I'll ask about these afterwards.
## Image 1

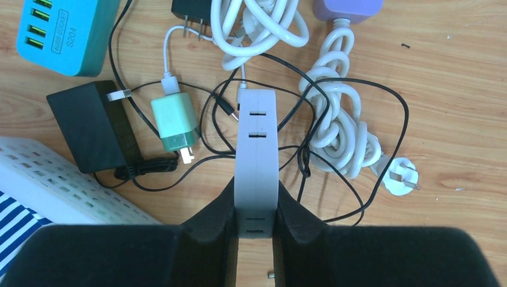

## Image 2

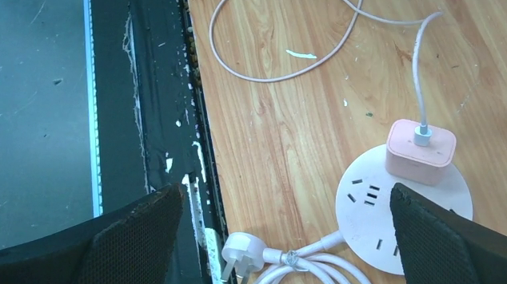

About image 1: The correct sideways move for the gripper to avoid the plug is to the right.
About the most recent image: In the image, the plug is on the right.
